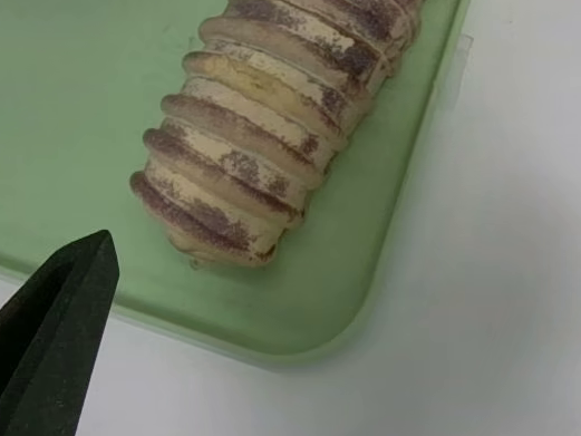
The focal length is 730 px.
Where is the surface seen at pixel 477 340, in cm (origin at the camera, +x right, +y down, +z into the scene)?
(6.5, 4.3, 24.7)

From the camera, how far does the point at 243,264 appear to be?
25.4 cm

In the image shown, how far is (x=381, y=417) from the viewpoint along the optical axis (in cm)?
24.8

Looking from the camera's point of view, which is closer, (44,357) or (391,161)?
(44,357)

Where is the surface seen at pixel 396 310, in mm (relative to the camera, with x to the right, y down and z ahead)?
(38, 34, 258)

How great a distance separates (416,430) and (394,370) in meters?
0.022

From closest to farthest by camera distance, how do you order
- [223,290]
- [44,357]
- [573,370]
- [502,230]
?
[44,357] → [573,370] → [502,230] → [223,290]

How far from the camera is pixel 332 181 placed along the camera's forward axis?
276mm

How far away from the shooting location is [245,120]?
245mm

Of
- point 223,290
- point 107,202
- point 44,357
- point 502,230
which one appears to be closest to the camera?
point 44,357

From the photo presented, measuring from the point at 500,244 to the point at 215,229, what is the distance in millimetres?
100

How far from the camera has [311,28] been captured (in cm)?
25.0

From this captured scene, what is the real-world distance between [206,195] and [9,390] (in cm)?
16.3

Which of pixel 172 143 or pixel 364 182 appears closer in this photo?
pixel 172 143

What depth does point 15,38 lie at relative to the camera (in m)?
0.335

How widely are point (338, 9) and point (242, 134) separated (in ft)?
0.176

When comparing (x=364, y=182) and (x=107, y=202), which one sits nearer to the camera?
(x=364, y=182)

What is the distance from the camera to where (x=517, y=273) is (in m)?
0.250

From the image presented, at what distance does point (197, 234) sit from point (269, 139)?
40 millimetres

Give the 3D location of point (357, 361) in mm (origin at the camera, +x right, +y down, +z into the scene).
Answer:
(24, 52, 256)

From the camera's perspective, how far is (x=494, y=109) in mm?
269

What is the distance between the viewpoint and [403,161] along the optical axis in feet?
0.888

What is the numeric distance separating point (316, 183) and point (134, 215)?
8.1 cm
